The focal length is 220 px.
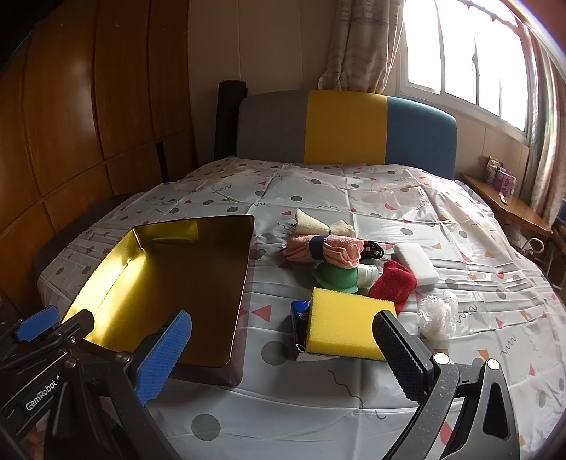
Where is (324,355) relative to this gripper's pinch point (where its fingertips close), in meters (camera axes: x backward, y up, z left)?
(-0.082, -0.081, -0.046)

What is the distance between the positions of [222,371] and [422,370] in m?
0.162

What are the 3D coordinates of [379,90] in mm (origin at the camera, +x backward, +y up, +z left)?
(-807, 795, -499)

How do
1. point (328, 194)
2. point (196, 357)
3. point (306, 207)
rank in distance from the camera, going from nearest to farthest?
point (196, 357)
point (306, 207)
point (328, 194)

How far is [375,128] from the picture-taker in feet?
2.644

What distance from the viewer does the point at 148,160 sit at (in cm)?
103.0

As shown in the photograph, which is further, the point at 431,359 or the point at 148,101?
the point at 148,101

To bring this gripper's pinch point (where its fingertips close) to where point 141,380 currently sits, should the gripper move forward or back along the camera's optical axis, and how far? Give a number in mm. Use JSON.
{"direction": "back", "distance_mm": 74}

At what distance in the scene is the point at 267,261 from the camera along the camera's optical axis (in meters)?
0.354

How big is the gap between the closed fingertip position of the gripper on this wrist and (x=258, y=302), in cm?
16.7

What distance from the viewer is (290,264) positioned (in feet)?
1.147

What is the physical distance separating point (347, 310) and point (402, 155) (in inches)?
35.35

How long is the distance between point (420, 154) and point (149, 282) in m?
1.083

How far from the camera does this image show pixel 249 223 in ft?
1.266

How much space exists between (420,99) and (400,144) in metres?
0.469

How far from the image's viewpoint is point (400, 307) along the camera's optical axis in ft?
0.863

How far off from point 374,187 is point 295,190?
0.270m

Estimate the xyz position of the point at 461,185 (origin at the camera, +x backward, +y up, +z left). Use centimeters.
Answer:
(-70.6, 28.0, -81.9)

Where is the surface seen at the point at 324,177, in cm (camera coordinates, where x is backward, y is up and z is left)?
(-68.4, 23.0, -14.2)

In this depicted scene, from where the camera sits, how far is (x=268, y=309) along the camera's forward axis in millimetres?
279

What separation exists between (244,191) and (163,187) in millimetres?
379

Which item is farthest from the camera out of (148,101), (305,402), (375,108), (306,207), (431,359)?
(148,101)

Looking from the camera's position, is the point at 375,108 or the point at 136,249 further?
the point at 375,108

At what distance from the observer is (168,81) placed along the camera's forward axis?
948 millimetres

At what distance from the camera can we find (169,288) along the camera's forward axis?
31.0 cm

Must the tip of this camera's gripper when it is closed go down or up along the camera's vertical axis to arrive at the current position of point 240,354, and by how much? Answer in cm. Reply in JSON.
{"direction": "down", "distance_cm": 7.6}

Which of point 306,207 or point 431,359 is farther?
point 306,207
